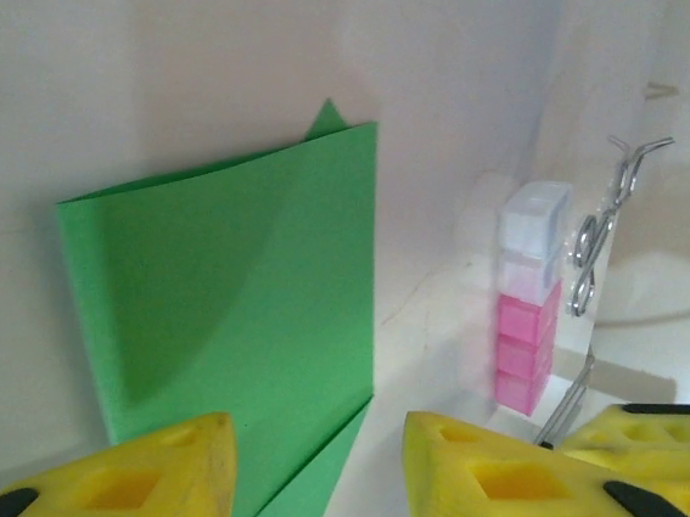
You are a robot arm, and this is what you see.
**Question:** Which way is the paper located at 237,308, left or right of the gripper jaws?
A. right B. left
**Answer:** B

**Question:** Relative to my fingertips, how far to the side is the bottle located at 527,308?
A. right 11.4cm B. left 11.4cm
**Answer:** A

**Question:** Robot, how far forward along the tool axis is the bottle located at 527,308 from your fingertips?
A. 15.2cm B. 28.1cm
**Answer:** A

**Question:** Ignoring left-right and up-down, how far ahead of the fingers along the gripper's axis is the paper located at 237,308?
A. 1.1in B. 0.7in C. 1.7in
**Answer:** A

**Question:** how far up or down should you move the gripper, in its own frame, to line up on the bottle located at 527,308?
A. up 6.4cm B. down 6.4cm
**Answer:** B

